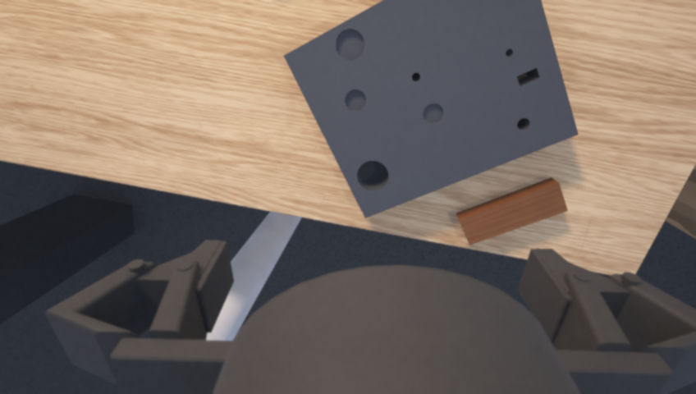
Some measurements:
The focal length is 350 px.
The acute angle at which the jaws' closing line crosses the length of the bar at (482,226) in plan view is 27 degrees.
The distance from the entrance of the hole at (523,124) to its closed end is 0.020 meters.
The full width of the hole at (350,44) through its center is 0.026 meters.
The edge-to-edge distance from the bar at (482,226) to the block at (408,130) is 0.045 meters.
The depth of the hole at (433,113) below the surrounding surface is 0.004 meters.
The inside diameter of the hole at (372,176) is 0.032 meters.
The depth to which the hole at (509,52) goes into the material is 0.006 meters.
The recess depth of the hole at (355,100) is 0.004 meters.
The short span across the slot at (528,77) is 0.009 meters.
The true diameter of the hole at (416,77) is 0.008 meters.
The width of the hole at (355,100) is 0.020 meters.
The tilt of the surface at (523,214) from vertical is 90 degrees.
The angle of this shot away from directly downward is 22 degrees.
